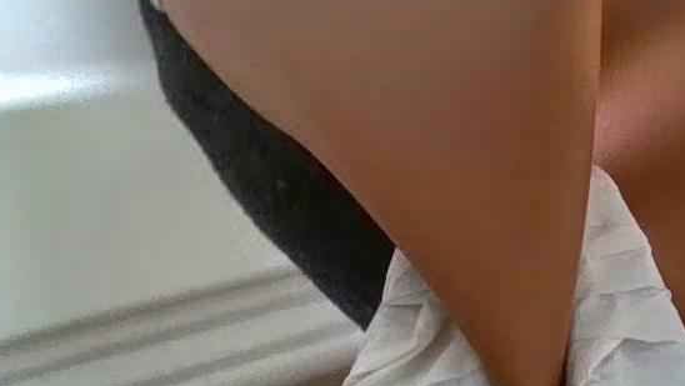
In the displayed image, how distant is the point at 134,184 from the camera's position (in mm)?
778

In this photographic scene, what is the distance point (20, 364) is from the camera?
0.690m

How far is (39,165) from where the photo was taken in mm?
753

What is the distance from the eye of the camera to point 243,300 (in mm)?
777

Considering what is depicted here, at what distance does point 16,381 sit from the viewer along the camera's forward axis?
2.247 ft

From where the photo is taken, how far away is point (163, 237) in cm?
77.0

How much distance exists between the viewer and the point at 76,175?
76.2 centimetres
